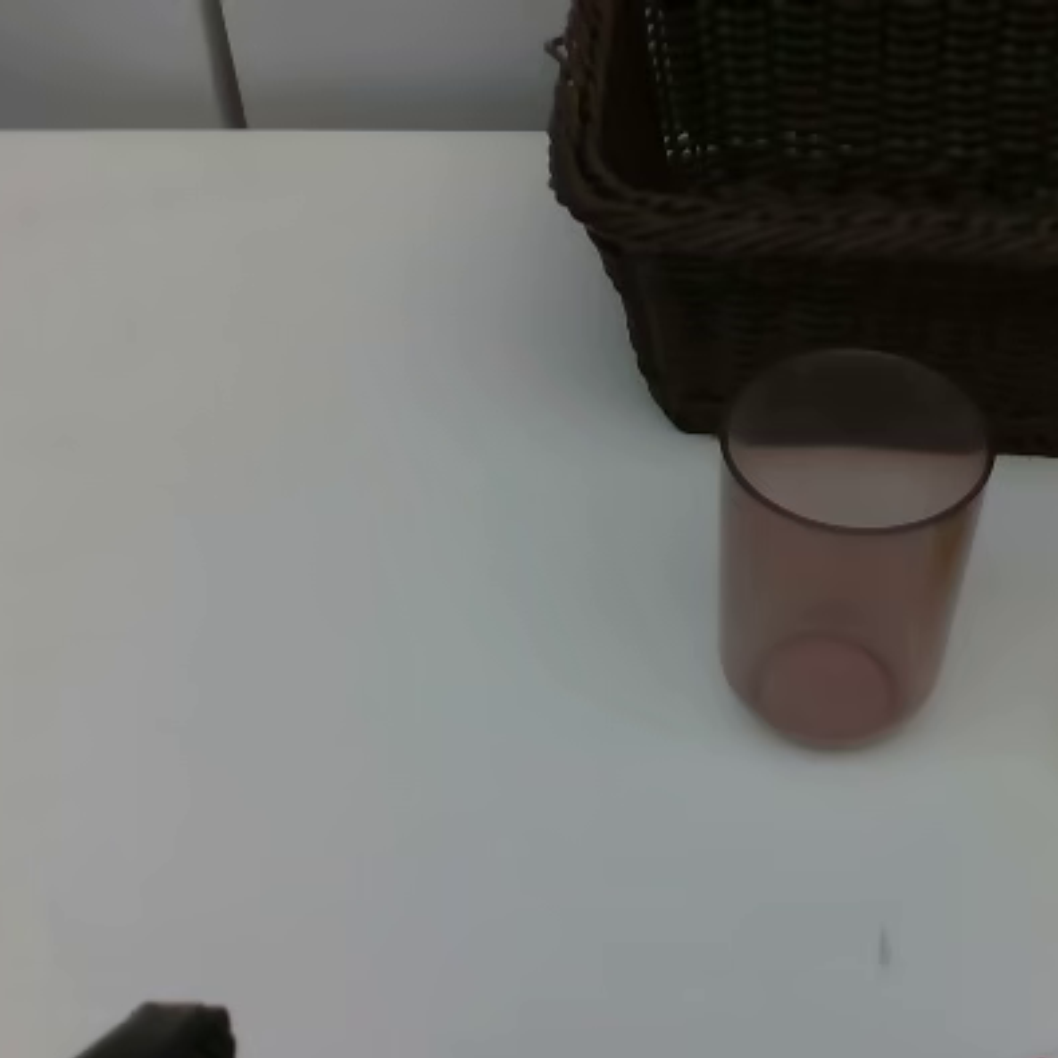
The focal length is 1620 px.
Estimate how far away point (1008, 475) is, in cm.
53.2
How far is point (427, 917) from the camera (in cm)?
41.8
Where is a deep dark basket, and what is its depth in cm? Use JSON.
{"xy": [1037, 298], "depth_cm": 46.9}
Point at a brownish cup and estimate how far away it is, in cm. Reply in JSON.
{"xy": [850, 550], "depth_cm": 38.2}
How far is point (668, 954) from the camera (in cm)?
41.3
